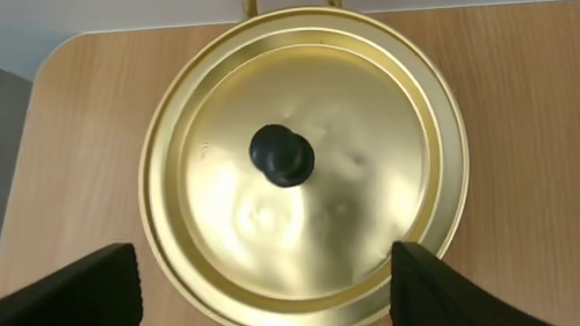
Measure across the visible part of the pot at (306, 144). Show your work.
True size ≈ 17.0 cm
Edge pixels: (192, 303), (407, 40)
Apparent size = √((407 − 192)² + (303 − 40)²) = 340 px
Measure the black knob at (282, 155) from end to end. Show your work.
True size ≈ 3.2 cm
Edge pixels: (258, 131), (305, 178)
Apparent size = √((305 − 258)² + (178 − 131)²) = 66 px
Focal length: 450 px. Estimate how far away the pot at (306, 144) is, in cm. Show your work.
Depth = focal length × true size ÷ apparent size = 450 × 17.0 ÷ 340 = 22.5 cm
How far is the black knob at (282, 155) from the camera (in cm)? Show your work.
Depth = focal length × true size ÷ apparent size = 450 × 3.2 ÷ 66 = 21.8 cm
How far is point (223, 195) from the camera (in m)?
0.24
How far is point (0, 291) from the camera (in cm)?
34.7
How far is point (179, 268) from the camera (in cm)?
22.9
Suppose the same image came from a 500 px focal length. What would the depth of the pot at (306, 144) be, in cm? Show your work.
Depth = focal length × true size ÷ apparent size = 500 × 17.0 ÷ 340 = 25.0 cm
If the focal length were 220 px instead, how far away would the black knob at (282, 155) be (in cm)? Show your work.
Depth = focal length × true size ÷ apparent size = 220 × 3.2 ÷ 66 = 10.7 cm
